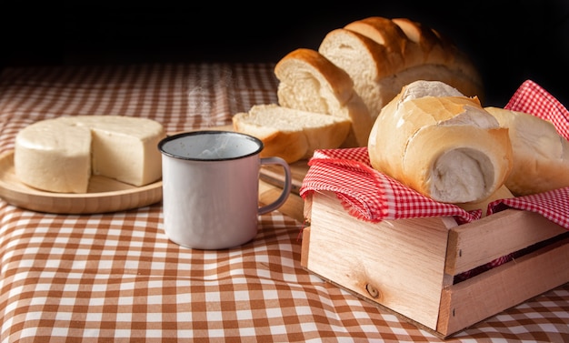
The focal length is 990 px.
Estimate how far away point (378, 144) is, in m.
0.69
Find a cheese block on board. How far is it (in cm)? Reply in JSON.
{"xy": [88, 152], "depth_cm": 87.7}
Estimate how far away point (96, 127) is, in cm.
90.8
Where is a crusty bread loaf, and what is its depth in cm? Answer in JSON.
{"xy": [396, 58], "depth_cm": 94.4}
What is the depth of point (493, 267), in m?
0.69
